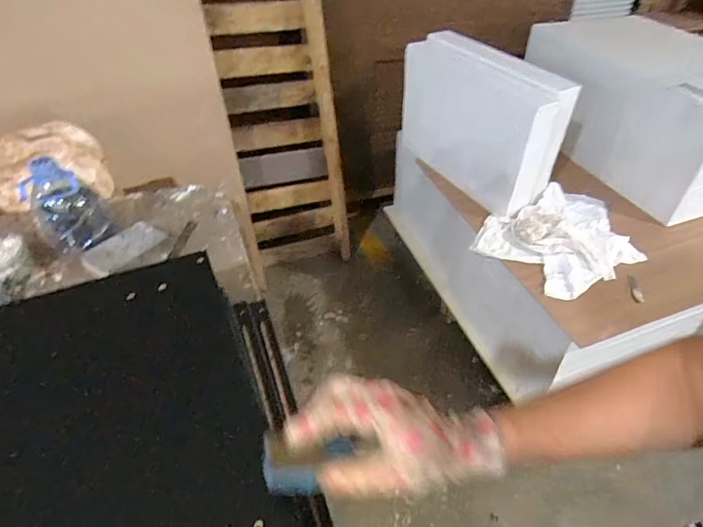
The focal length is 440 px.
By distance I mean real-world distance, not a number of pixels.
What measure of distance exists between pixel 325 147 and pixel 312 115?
5.67 inches

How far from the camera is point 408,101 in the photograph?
1.55 m

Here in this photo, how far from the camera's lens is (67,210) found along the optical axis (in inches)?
26.73

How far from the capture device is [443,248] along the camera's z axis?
1707 mm

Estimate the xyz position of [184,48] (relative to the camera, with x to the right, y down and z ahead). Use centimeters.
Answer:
(-51.3, -66.8, 143.5)

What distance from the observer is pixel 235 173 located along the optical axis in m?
1.76

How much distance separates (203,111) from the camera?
5.322ft

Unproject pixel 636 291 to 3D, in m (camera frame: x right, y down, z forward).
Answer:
(0.784, 0.077, 1.138)

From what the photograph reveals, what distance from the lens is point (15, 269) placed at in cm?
66.6

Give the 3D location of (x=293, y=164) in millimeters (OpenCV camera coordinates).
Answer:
(-228, -403, 1831)

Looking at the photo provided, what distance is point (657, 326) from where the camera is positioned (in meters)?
1.12

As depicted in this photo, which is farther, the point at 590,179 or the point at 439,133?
the point at 590,179

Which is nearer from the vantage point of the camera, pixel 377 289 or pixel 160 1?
pixel 160 1

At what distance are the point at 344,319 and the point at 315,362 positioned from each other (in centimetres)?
22.2

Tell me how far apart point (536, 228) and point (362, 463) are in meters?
1.14

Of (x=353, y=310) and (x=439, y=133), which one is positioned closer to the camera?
(x=439, y=133)

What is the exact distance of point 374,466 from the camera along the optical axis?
0.33m

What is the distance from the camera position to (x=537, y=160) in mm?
1440

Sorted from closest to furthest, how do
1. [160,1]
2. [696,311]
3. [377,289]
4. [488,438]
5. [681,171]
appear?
1. [488,438]
2. [696,311]
3. [160,1]
4. [681,171]
5. [377,289]

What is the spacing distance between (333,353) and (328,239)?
1.832ft

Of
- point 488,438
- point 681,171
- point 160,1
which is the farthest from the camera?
point 681,171

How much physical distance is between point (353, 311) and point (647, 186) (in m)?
1.22

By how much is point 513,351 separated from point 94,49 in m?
1.59
